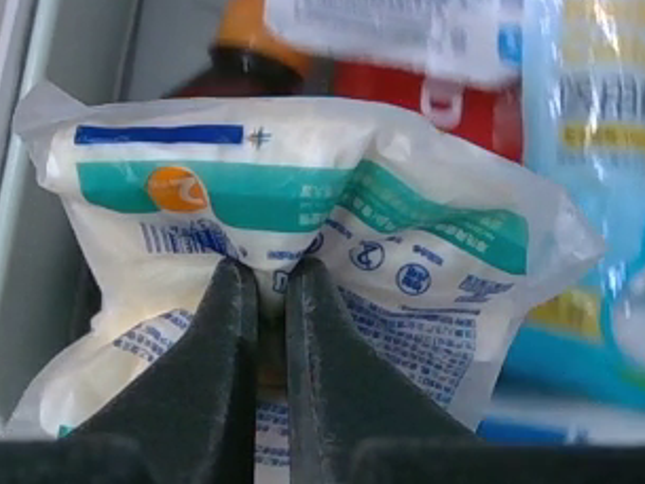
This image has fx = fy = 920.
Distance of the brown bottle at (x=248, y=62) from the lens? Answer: Roughly 251 mm
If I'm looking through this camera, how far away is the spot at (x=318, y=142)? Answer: Roughly 129 mm
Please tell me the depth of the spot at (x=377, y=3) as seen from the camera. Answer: Roughly 241 mm
